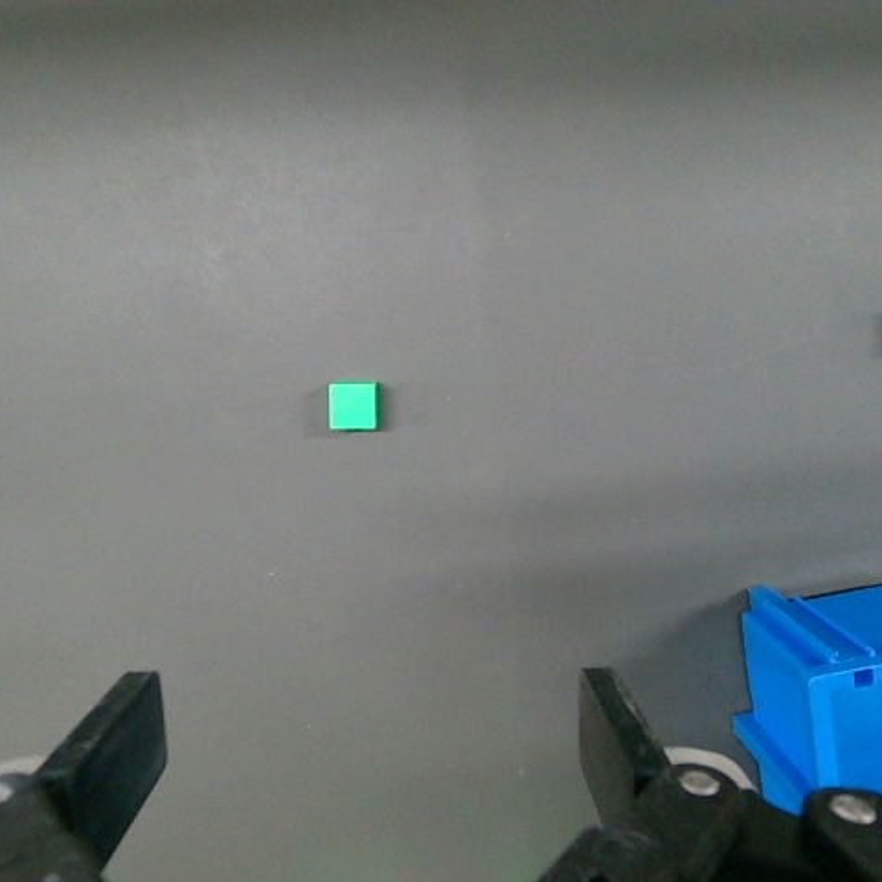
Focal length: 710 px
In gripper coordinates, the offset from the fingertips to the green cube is 4.3 cm to the left, 5.5 cm up and 41.8 cm forward.
